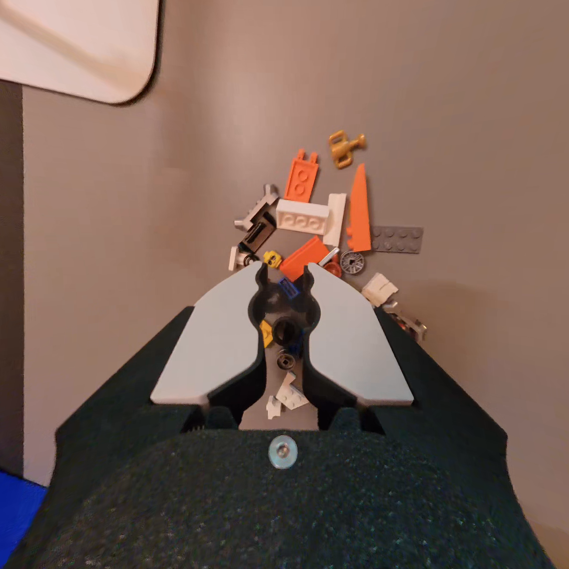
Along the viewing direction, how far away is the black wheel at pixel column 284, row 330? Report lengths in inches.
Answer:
7.1 inches
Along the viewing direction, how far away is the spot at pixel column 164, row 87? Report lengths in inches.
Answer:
6.0 inches
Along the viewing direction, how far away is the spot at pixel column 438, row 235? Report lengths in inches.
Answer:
6.0 inches
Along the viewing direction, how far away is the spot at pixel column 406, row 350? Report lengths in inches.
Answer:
3.0 inches
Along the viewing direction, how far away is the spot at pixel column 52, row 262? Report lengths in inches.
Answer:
7.5 inches
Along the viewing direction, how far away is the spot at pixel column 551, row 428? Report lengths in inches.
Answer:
6.9 inches
